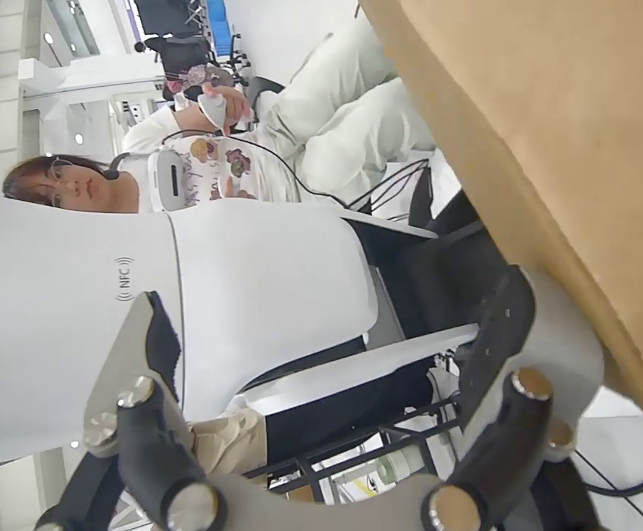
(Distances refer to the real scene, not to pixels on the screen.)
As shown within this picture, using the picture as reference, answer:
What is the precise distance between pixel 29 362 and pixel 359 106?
70.4 centimetres

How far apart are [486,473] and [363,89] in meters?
0.82

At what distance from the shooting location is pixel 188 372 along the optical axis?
28.5 centimetres

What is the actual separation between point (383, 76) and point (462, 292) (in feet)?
1.60

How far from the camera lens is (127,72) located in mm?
4377

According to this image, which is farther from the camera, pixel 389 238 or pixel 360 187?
pixel 360 187

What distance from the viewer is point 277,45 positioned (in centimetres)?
252.6

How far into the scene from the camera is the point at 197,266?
297 millimetres

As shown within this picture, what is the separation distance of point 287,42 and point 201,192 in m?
1.95

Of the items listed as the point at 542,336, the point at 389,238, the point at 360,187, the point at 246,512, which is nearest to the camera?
the point at 246,512

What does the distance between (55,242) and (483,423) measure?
320 millimetres

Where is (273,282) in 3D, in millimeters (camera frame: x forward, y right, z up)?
(318, -47, -15)

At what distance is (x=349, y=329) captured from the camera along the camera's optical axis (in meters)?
0.35

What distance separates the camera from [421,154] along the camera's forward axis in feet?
2.66

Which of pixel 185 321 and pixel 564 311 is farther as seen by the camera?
pixel 185 321

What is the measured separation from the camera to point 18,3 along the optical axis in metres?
3.99

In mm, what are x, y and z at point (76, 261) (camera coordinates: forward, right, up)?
(268, -191, 3)

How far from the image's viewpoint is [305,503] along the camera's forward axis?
0.188ft

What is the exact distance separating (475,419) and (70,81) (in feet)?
18.61

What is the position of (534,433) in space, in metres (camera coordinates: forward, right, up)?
(0.065, 0.043, -0.034)

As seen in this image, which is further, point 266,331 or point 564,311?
point 266,331

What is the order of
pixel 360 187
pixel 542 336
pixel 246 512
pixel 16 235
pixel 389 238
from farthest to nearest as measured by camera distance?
pixel 360 187, pixel 389 238, pixel 16 235, pixel 542 336, pixel 246 512

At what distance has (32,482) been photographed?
2.76 m
